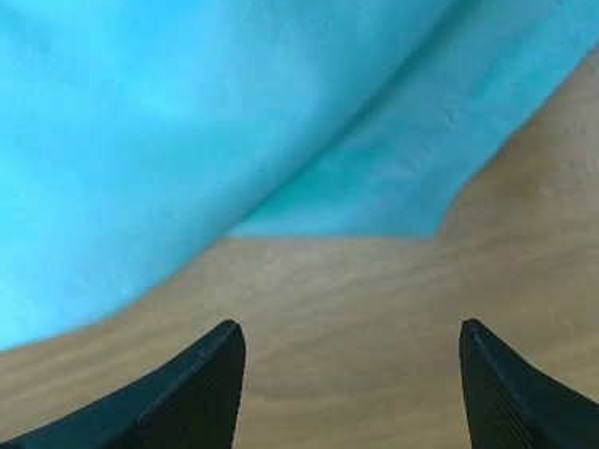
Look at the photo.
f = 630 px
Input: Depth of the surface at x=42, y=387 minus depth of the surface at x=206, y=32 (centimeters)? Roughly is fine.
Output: About 12 cm.
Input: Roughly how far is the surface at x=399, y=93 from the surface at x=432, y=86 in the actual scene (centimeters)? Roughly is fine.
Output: About 1 cm.
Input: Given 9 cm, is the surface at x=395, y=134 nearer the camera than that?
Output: No.
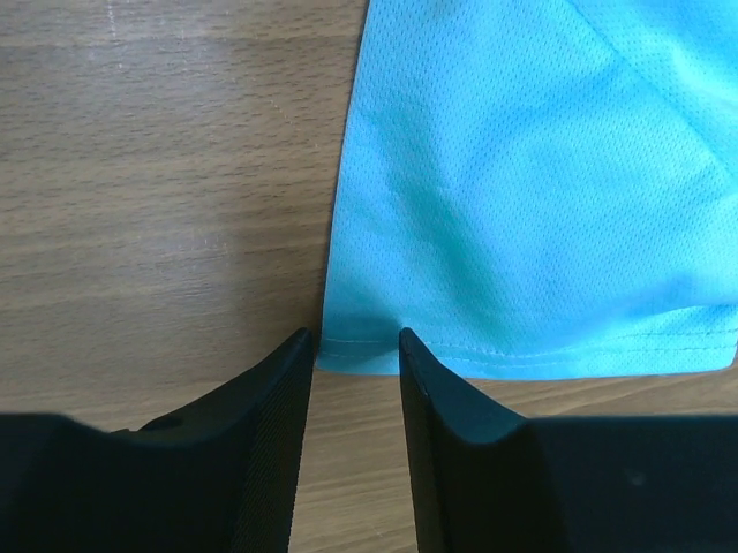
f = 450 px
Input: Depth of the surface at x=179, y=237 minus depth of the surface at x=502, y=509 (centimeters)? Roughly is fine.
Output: About 9 cm.
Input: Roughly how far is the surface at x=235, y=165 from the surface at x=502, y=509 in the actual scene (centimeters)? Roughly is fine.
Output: About 11 cm.
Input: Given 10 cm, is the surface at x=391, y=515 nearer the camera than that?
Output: No.
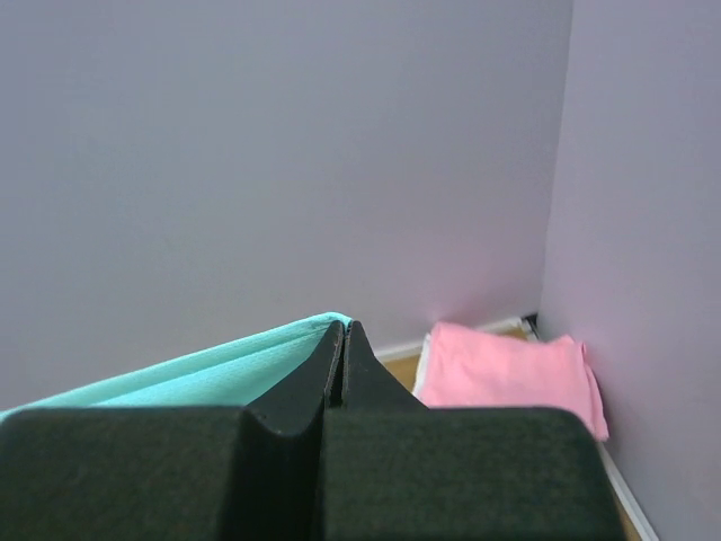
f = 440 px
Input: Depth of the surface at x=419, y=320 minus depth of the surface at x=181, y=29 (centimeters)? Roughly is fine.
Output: About 34 cm.
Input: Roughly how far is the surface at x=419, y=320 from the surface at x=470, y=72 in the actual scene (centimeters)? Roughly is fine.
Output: About 41 cm.
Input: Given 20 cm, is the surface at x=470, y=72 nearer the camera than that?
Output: No.
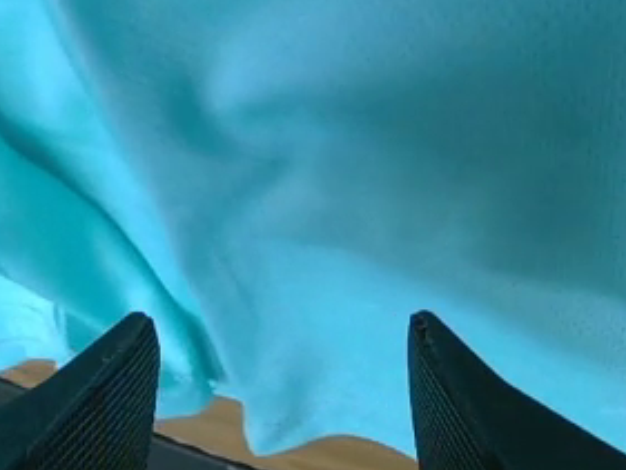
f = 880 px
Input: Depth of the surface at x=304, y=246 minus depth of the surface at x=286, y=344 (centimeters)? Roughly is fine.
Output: About -3 cm.
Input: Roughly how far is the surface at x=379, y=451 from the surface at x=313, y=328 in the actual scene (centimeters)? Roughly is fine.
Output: About 8 cm.
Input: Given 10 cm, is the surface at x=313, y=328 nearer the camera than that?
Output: No.
